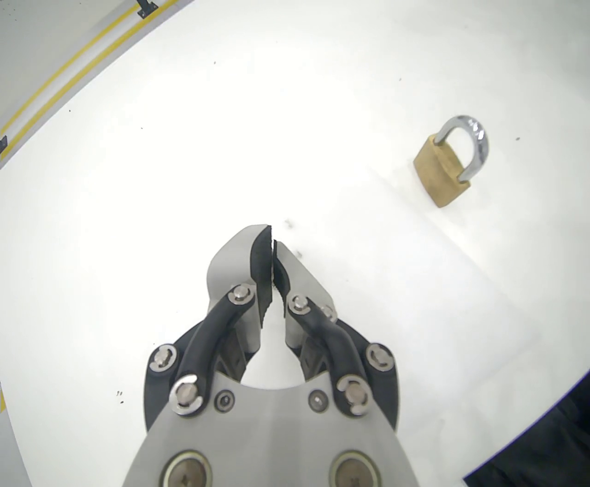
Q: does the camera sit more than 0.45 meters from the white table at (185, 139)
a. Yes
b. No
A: b
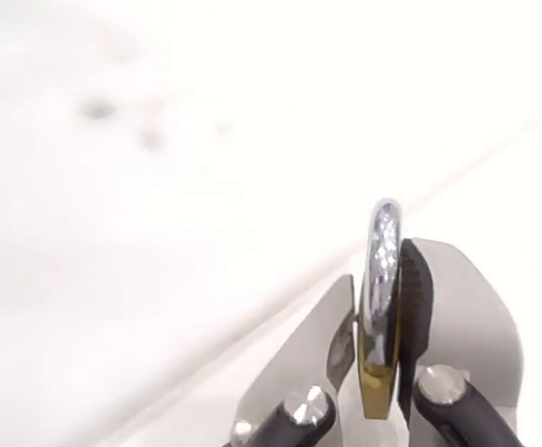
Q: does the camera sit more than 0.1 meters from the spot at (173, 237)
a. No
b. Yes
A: b
